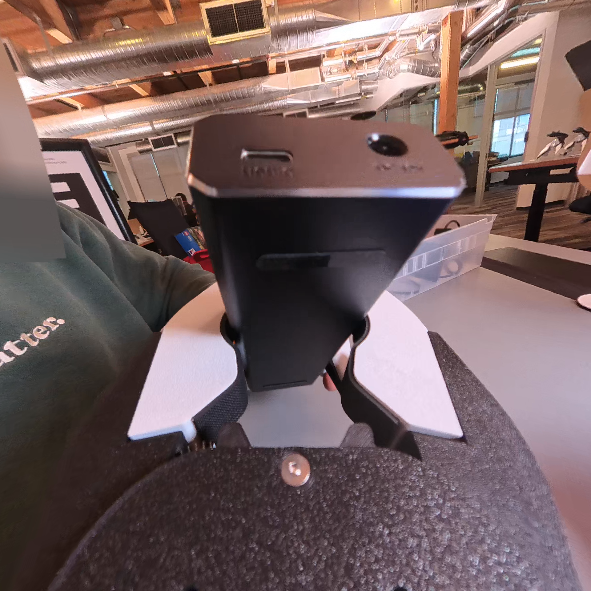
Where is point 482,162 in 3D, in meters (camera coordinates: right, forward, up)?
(3.601, 4.767, 2.560)

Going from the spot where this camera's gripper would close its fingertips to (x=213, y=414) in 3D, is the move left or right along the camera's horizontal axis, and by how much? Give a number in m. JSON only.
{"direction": "left", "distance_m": 0.021}

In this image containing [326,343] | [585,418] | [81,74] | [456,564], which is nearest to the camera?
[456,564]

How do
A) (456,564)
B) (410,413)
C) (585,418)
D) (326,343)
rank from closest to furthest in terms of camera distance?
(456,564), (410,413), (326,343), (585,418)

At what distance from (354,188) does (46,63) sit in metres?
4.64

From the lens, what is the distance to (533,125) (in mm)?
3774

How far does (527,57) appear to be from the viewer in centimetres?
411.7

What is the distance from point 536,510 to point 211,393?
73mm

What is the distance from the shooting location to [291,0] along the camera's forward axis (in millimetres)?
3114

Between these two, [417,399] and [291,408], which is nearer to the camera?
[417,399]

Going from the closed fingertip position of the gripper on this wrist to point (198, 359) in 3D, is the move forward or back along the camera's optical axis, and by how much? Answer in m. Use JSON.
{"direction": "back", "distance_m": 0.065}

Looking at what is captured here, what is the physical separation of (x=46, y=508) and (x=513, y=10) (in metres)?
5.14

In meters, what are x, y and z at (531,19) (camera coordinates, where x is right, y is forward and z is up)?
(3.338, 3.508, 3.900)

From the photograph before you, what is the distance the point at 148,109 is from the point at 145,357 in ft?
20.64

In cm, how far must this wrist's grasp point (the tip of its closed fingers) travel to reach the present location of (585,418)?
26.5

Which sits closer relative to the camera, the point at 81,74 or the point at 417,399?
the point at 417,399

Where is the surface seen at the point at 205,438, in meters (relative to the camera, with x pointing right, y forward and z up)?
(-0.024, 0.067, -0.038)

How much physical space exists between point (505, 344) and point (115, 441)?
0.37 metres

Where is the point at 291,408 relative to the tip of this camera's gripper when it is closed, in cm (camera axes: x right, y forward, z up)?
(-0.4, 11.7, -12.7)

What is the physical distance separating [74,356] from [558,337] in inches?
20.19

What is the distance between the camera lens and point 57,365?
0.695 ft

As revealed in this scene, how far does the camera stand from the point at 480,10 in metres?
3.40

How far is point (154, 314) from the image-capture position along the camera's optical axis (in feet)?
1.28

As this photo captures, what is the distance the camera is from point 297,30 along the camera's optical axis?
287.5cm

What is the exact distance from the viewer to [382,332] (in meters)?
0.09

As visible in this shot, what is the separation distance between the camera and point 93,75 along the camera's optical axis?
2.96 metres

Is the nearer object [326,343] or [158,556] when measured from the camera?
[158,556]
